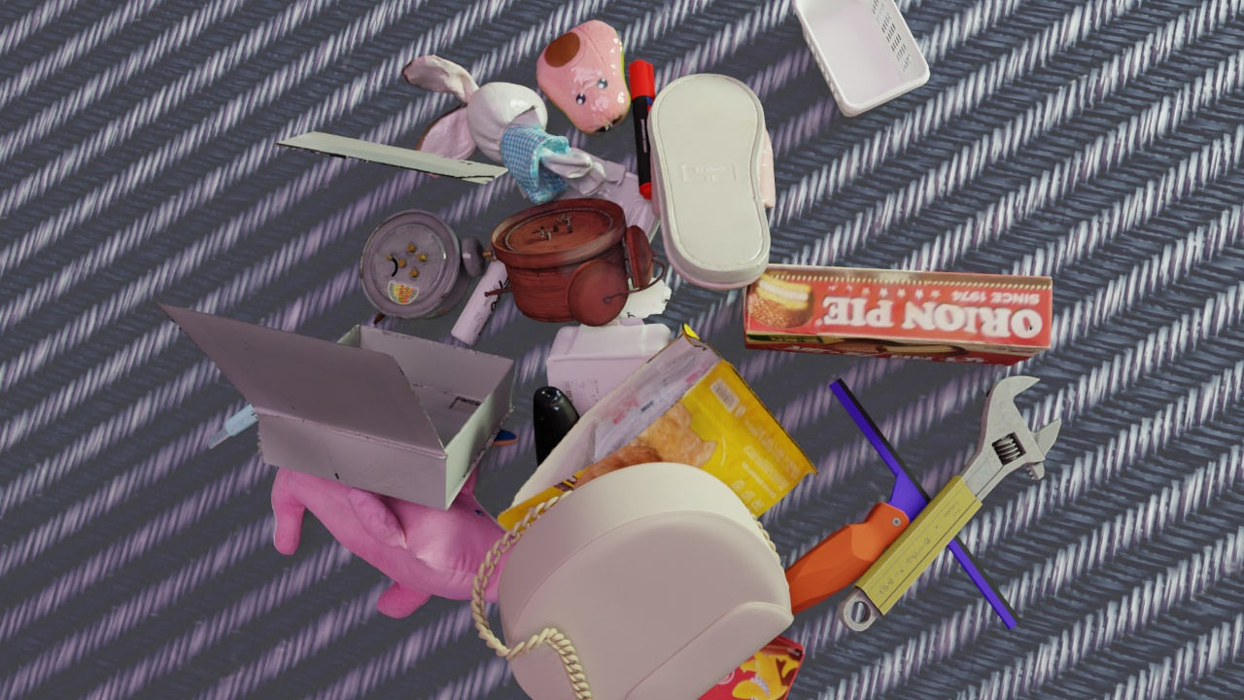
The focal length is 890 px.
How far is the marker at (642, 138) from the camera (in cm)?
83.5
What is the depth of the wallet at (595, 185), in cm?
84.1
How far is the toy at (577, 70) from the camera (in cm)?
84.9
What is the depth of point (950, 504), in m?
0.730
